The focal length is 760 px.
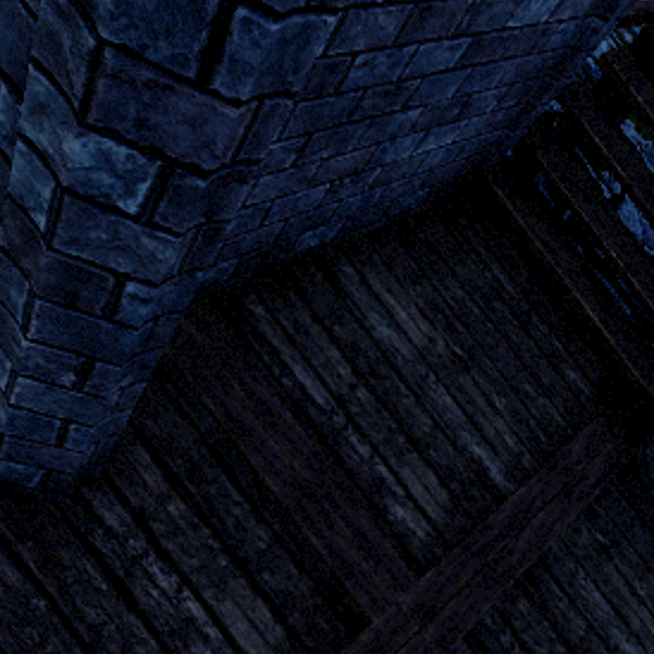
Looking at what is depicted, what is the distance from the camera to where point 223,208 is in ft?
6.13

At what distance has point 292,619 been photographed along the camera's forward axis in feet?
10.0

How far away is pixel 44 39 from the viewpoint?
1.60 m

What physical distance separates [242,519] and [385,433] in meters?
0.95

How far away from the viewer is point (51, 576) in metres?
2.76

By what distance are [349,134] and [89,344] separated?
168cm

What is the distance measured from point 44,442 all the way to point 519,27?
2665 mm

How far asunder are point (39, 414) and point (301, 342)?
170cm

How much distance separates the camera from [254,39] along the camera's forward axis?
1.45 metres

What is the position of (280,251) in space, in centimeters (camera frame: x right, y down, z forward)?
(-21, -33, 400)

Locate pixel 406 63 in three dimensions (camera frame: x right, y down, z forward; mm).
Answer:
(330, -972, 3234)

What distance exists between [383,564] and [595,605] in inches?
53.7

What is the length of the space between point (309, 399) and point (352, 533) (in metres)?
0.71

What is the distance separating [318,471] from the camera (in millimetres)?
3500

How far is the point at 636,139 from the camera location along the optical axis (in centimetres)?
707

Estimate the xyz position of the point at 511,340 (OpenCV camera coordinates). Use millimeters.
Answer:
(1156, 108, 4730)

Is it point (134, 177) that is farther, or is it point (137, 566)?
point (137, 566)

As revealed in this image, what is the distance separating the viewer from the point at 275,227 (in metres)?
3.71

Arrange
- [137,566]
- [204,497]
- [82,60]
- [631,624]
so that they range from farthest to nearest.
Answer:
[631,624] → [204,497] → [137,566] → [82,60]

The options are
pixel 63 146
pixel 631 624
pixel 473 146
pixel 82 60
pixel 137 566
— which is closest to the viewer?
pixel 82 60

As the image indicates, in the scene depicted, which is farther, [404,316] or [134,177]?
[404,316]

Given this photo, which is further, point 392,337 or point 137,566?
point 392,337

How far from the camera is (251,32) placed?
1.44 meters
